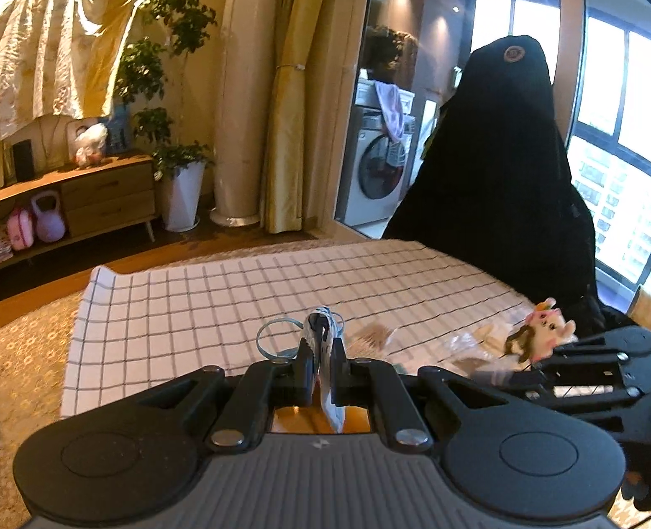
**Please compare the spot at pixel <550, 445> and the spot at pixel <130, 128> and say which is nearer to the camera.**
The spot at pixel <550, 445>

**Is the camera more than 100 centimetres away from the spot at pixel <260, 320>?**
No

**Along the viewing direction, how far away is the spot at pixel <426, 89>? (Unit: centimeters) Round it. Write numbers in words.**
Two hundred sixteen centimetres

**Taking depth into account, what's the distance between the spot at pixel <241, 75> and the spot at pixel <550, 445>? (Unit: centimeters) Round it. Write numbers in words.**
One hundred seventy-six centimetres

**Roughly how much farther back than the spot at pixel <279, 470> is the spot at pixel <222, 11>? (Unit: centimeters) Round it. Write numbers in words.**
One hundred seventeen centimetres

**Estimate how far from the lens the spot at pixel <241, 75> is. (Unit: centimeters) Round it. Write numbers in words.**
One hundred forty centimetres

